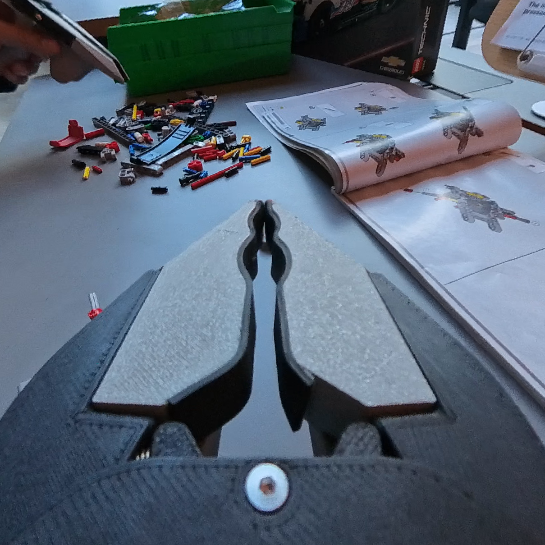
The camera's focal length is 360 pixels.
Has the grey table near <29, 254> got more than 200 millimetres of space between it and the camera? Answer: yes
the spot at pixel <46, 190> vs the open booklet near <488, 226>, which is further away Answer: spot at pixel <46, 190>
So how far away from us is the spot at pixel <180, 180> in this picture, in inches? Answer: 13.9
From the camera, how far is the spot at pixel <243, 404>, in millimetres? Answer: 79
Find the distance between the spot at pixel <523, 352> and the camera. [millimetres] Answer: 203
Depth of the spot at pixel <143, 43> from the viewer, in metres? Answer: 0.501
